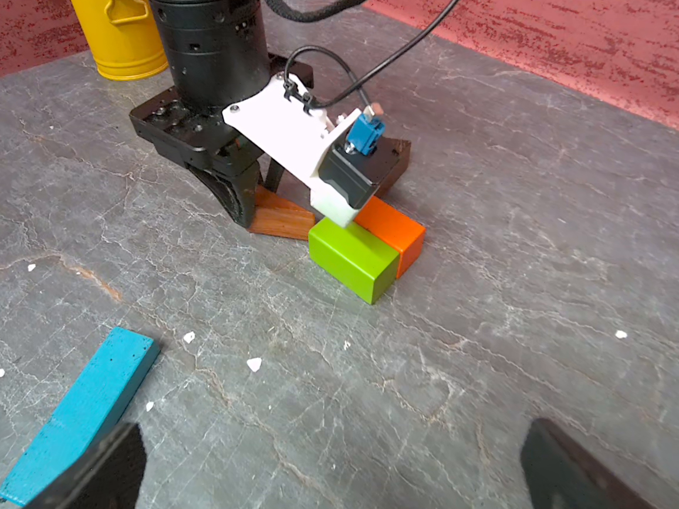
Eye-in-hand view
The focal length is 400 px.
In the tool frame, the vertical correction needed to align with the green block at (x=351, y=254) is 2.0 inches down.
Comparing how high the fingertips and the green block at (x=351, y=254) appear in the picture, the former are lower.
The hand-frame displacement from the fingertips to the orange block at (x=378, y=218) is 1.4 inches to the right, 1.5 inches down and 7.9 inches forward.
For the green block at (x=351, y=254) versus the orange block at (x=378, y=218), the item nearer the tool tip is the green block.
